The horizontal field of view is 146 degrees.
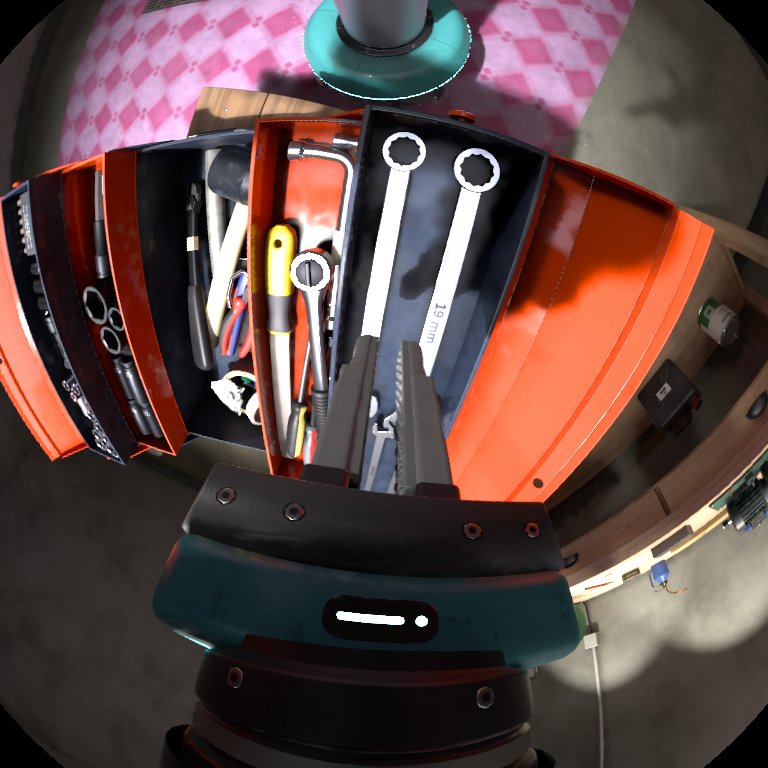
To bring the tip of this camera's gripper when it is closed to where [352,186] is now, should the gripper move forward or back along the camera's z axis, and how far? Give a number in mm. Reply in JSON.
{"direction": "back", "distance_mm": 40}

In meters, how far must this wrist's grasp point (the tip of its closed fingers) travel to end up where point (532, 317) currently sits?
0.096

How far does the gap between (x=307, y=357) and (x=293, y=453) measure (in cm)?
13.8

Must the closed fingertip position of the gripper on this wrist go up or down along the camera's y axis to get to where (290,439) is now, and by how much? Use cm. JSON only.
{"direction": "down", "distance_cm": 8.5}

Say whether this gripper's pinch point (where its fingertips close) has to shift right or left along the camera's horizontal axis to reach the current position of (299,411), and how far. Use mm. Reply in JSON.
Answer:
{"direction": "left", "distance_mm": 95}

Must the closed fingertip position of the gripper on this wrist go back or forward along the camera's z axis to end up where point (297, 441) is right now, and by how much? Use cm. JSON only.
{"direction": "forward", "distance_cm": 18.1}

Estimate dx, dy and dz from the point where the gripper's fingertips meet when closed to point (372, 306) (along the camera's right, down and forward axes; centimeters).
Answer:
(-1.0, -3.7, 4.1)

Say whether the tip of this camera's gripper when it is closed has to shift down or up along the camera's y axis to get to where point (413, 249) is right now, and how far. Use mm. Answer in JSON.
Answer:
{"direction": "up", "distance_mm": 72}

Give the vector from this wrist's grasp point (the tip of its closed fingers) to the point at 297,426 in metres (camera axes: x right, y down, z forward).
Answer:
(-0.101, 0.067, 0.166)

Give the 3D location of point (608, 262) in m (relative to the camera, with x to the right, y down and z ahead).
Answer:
(0.124, -0.067, 0.125)

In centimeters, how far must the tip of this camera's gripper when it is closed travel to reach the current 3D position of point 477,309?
8.2

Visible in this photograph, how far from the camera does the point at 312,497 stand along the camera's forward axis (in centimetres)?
5.9

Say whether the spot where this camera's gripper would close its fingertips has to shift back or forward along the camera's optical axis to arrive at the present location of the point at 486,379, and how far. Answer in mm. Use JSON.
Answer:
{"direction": "forward", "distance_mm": 47}

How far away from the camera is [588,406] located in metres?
0.156

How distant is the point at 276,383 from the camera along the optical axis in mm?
313

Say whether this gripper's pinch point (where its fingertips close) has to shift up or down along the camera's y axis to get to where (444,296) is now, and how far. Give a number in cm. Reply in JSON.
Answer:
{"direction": "up", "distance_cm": 4.2}

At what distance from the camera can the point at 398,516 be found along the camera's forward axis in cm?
5.8

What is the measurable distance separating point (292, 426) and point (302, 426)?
0.012m

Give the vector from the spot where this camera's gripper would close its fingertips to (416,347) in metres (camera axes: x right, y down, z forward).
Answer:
(0.015, -0.001, -0.012)
